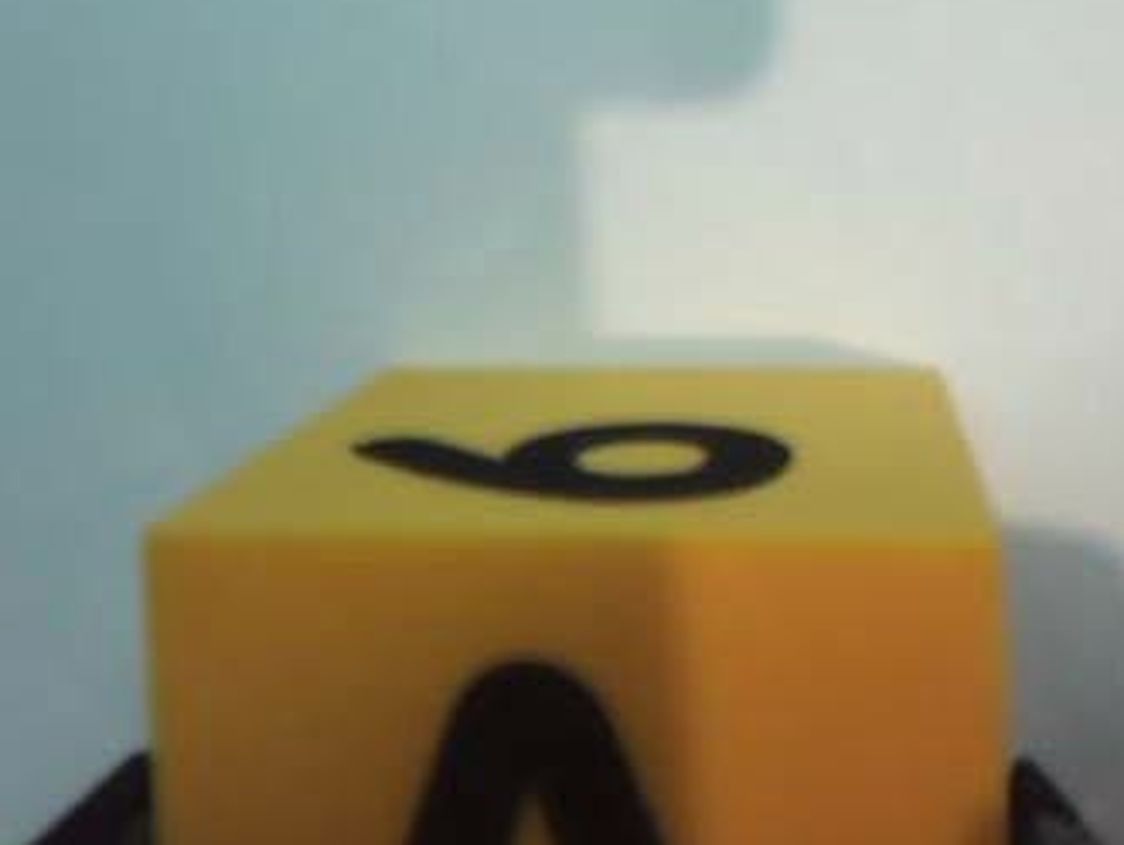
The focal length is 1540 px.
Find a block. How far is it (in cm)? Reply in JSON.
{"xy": [577, 689], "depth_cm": 8.8}
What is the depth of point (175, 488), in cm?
14.3
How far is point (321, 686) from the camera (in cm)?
8.8
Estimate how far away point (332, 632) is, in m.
0.088
